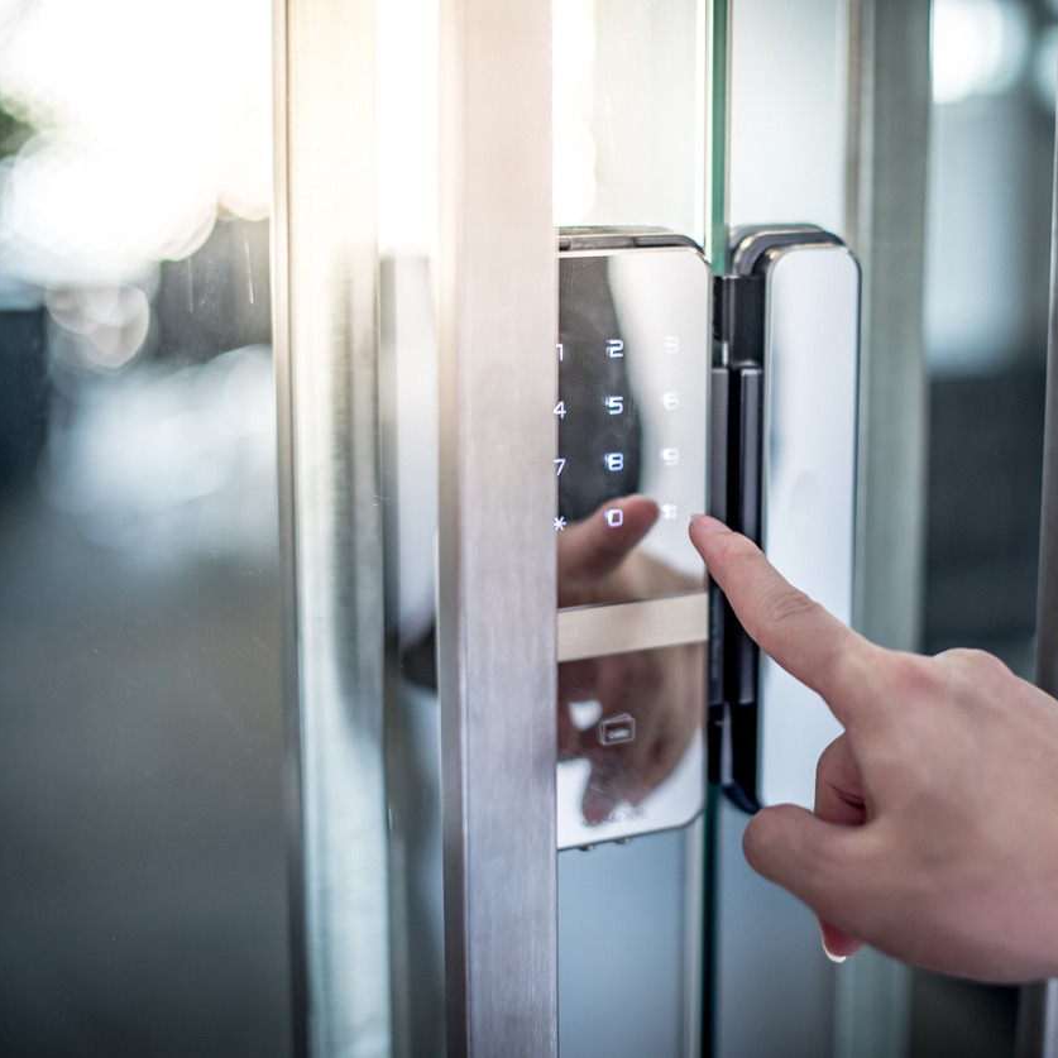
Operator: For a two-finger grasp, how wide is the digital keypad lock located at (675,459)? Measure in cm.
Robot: About 8.3 cm.
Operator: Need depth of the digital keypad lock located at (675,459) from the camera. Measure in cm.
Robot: About 43.2 cm.
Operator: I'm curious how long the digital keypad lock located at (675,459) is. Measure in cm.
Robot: About 17.0 cm.
